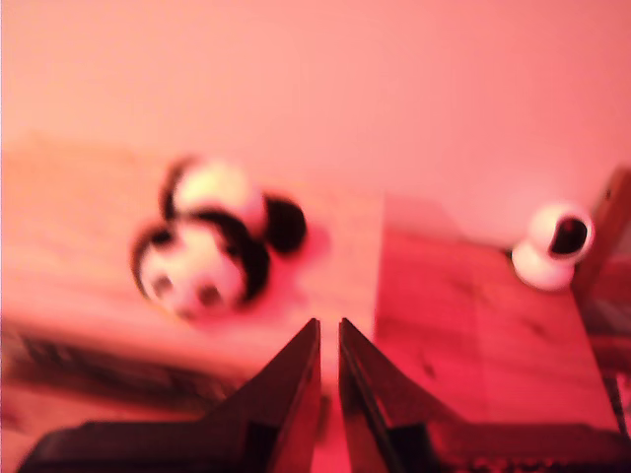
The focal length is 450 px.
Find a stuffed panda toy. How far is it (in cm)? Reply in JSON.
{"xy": [200, 263], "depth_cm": 34.6}
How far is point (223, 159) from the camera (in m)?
0.709
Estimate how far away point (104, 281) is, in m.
0.398
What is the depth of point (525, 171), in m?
0.642
